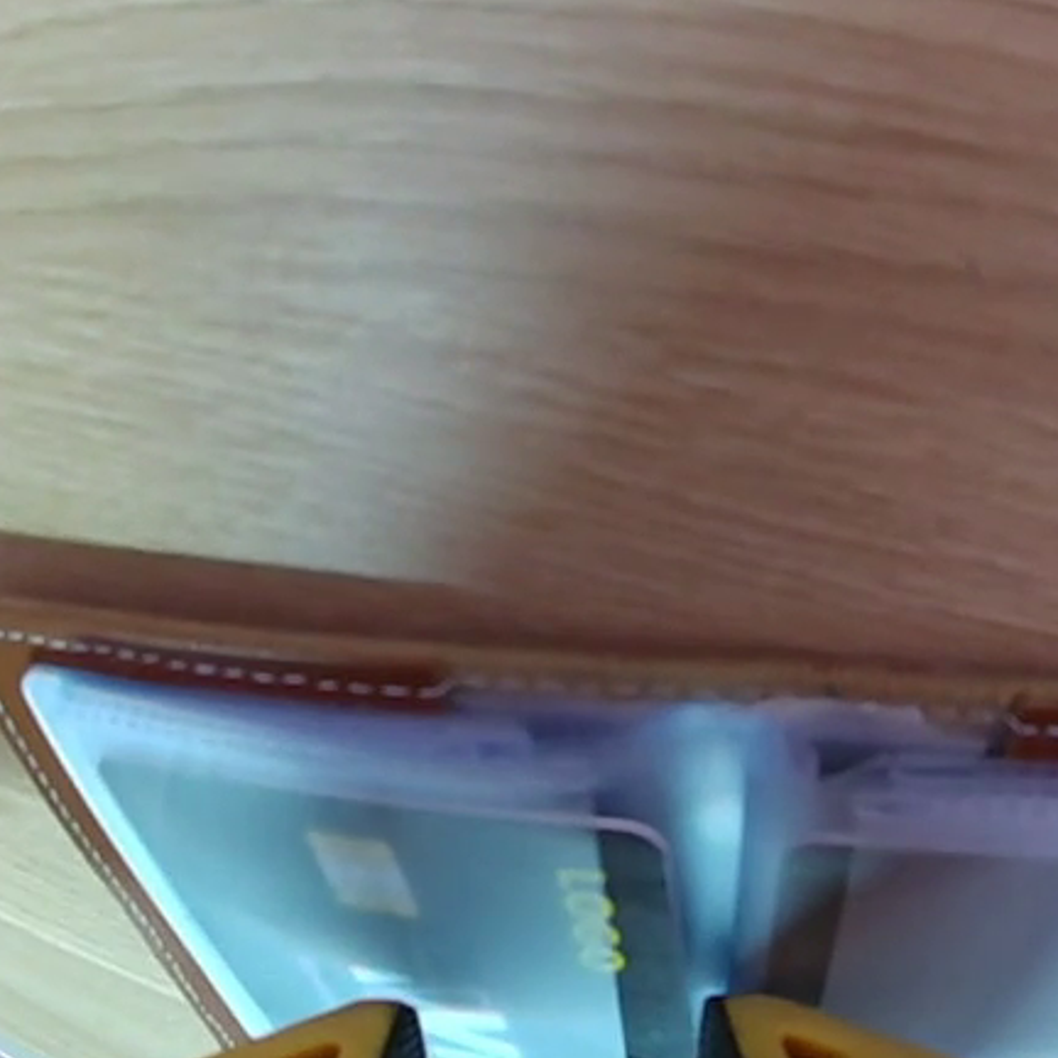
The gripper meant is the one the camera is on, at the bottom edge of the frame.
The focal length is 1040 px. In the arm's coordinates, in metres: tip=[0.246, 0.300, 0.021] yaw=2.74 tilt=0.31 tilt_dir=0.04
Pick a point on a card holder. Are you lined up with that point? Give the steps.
Card holder: at (429, 780)
Spot straight below the gripper: (580, 1006)
Gap right in the image ≈ -0.013 m
Gap up in the image ≈ 0.030 m
Image right, in the arm's axes = (cos(yaw), sin(yaw)) = (cos(2.74), sin(2.74)) = (-0.920, 0.391)
Image up, in the arm's axes = (-sin(yaw), cos(yaw)) = (-0.391, -0.920)
Move = gap right × image right + gap up × image up = -0.013 × (-0.920, 0.391) + 0.030 × (-0.391, -0.920) = (0.000, -0.033) m
New position = tip + move = (0.246, 0.300) + (0.000, -0.033) = (0.246, 0.267) m
Length of the move = √(0.000² + (-0.033)²) = 0.033 m
Lined up (within 0.02 m)? 0.033 ≥ 0.02, so no
